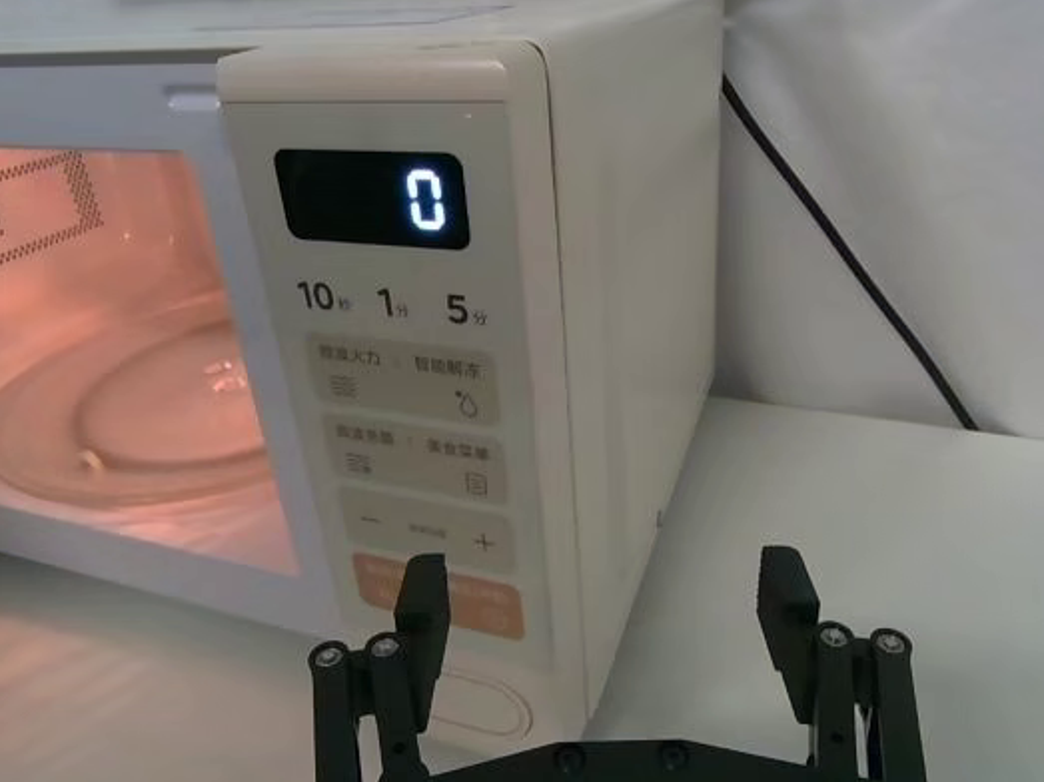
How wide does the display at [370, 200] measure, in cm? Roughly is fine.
The physical width of the display at [370, 200] comes out to 2 cm.
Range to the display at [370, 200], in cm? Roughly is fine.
The display at [370, 200] has a depth from the camera of 19 cm.
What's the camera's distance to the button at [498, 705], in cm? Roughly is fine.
From where the picture was taken, the button at [498, 705] is about 26 cm away.
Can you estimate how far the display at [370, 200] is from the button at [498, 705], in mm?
Going straight from the button at [498, 705] to the display at [370, 200] covers 174 mm.
